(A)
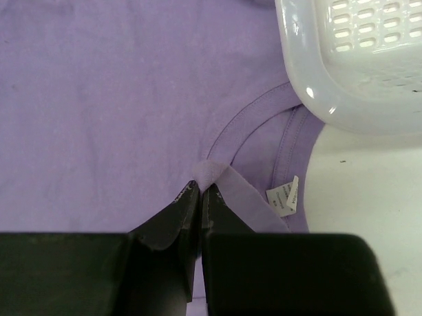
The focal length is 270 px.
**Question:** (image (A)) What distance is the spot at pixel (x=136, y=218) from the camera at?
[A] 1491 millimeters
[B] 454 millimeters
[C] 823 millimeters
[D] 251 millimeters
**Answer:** D

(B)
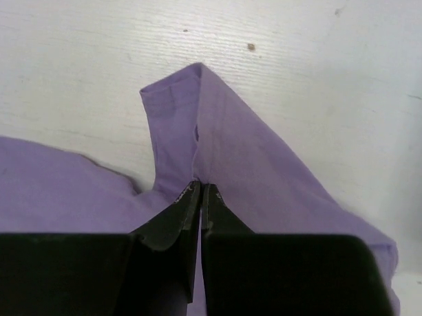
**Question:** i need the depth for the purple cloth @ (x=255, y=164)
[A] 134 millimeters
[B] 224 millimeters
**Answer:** B

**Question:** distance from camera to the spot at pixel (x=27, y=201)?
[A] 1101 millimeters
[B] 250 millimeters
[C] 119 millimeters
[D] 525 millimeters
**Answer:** B

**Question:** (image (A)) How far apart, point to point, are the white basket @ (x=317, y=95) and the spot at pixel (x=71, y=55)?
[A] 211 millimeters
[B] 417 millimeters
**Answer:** A

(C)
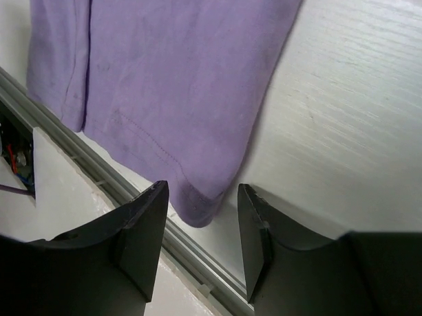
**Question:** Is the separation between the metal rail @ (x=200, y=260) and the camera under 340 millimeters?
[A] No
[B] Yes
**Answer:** B

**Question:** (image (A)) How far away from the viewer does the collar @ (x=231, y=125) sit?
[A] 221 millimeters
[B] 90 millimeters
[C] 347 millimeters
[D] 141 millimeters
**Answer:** A

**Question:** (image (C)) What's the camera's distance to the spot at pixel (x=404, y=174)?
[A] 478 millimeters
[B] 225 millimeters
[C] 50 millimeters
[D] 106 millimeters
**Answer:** D

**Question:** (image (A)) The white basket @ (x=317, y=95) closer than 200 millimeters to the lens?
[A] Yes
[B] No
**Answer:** A

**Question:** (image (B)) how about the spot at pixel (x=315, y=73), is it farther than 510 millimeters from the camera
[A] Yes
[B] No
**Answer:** B

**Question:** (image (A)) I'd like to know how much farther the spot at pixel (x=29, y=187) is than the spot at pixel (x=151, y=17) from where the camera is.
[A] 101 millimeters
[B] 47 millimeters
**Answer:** B

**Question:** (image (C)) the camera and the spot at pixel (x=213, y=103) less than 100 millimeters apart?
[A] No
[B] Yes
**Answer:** A

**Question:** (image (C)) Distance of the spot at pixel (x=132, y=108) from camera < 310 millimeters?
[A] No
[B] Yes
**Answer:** B

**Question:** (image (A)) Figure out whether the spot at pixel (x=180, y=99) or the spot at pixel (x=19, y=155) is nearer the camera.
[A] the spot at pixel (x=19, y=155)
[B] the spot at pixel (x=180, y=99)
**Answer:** B

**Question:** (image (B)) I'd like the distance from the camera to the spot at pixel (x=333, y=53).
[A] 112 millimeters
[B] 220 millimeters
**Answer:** B

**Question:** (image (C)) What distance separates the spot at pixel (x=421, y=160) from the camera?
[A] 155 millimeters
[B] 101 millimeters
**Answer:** B

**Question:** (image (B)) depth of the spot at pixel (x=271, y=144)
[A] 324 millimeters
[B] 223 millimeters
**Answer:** B

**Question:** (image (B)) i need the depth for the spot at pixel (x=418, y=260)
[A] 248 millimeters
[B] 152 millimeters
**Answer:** A

